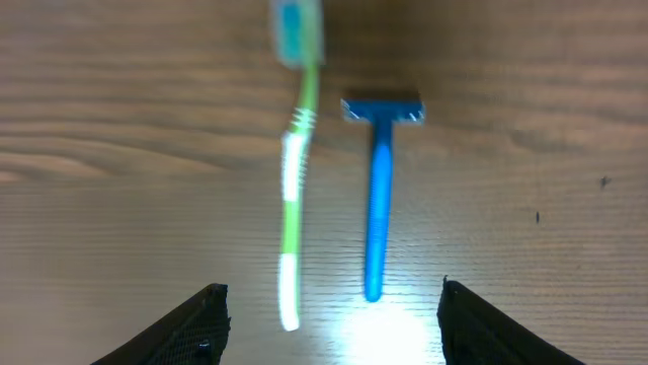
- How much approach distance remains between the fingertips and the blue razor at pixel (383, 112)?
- 9.7 cm.
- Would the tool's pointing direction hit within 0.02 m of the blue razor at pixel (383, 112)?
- No.
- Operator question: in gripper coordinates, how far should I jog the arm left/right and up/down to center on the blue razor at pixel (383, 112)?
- 3.0 cm right, 3.1 cm up.
